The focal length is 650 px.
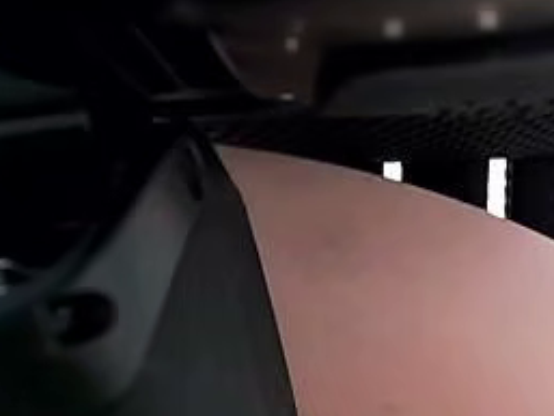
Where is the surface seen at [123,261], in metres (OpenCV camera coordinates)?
(-0.011, 0.004, 0.050)

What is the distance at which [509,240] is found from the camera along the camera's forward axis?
0.082m

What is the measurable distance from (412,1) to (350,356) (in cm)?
4.5

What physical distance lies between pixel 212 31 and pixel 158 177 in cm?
1.2

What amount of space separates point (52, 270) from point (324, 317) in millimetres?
41

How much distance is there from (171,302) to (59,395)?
11 mm

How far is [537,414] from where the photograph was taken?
0.256 ft

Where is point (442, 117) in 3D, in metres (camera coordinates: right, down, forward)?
(0.020, -0.011, 0.082)

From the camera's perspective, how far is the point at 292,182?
0.090 m

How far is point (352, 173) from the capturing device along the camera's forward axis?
8.8 cm

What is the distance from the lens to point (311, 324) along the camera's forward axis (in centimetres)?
8.2

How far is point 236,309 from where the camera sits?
6.3 centimetres

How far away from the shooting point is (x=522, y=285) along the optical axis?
0.080 meters

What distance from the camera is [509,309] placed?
0.261 feet

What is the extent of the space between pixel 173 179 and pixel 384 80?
20 mm

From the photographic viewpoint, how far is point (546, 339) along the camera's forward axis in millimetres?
79

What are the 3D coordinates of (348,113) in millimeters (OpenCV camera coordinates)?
(7, -9, 66)
